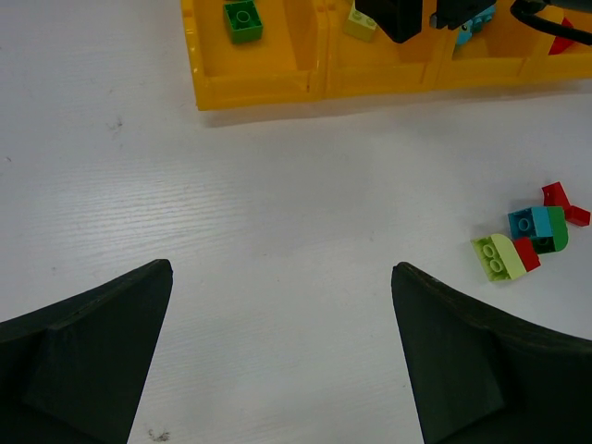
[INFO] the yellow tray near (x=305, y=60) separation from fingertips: 26.6 centimeters
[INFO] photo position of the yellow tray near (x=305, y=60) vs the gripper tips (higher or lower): higher
